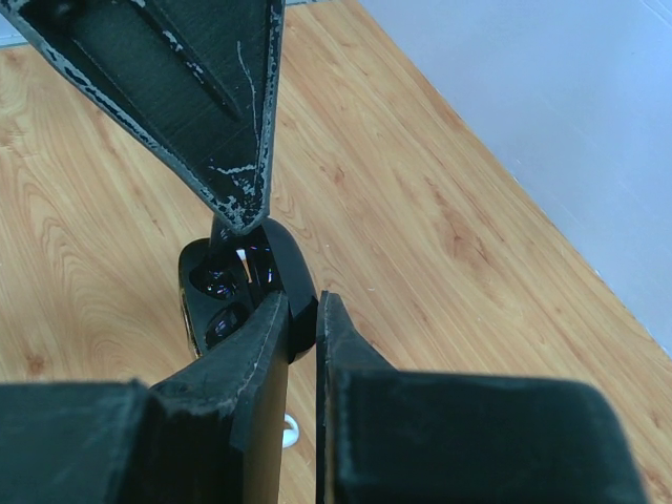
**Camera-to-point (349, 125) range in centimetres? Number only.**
57.7

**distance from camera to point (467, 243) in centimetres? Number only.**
54.3

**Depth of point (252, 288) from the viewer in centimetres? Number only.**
15.0

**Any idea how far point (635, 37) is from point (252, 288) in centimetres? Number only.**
51.3

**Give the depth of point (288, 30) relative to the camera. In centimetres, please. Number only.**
63.1

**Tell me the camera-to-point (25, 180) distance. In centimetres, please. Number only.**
40.5

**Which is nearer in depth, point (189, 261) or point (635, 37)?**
point (189, 261)

